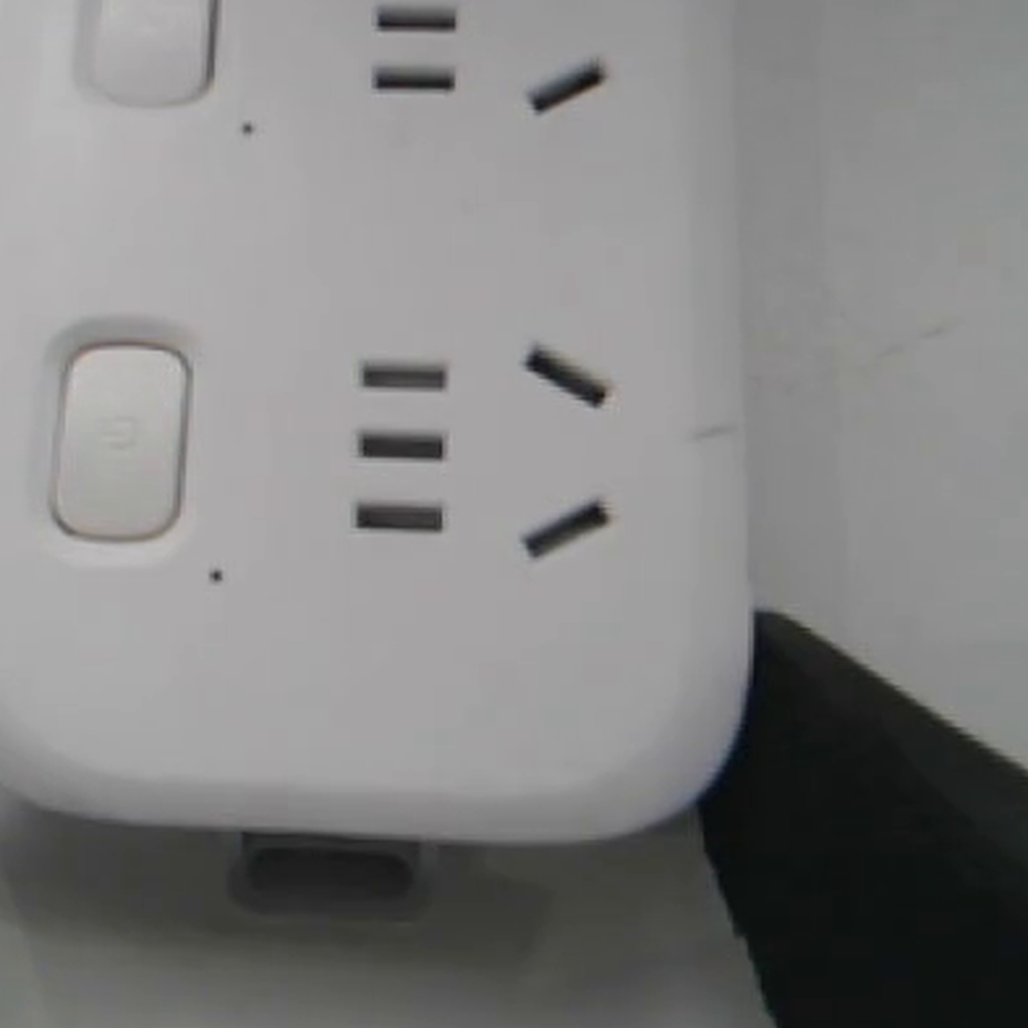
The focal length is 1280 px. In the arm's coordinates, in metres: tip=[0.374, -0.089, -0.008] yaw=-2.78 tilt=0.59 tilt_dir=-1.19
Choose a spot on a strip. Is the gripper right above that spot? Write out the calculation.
Strip: at (330, 636)
Going straight down, the gripper lands at: (342, 761)
Error right in the image ≈ -0.001 m
Error up in the image ≈ 0.010 m
Image right, in the arm's axes = (cos(yaw), sin(yaw)) = (cos(-2.78), sin(-2.78)) = (-0.935, -0.354)
Image up, in the arm's axes = (-sin(yaw), cos(yaw)) = (0.354, -0.935)
Move = error right * image right + error up * image up = -0.001 * (-0.935, -0.354) + 0.010 * (0.354, -0.935) = (0.004, -0.009) m
Target = tip + move = (0.374, -0.089) + (0.004, -0.009) = (0.378, -0.098) m
Distance to move = sqrt(0.004^2 + (-0.009)^2) = 0.010 m
Lined up (within 0.02 m)? 0.010 < 0.02, so yes
